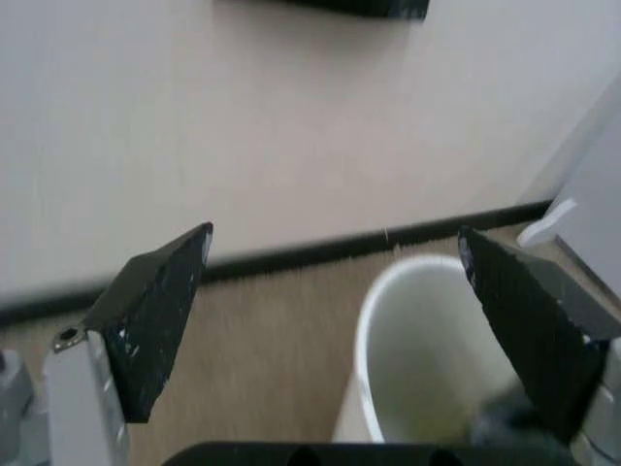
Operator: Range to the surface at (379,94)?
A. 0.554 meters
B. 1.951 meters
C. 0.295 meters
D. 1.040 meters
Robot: A
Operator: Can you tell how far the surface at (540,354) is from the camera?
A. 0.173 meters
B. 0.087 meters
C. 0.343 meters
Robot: B
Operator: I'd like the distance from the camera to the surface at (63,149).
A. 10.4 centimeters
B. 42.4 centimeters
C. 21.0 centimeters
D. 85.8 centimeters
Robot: B
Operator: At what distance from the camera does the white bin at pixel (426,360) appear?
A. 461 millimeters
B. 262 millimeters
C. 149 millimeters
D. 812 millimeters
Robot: A
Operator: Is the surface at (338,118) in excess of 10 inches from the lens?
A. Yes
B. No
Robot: A
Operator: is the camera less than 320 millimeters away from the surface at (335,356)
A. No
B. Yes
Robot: A
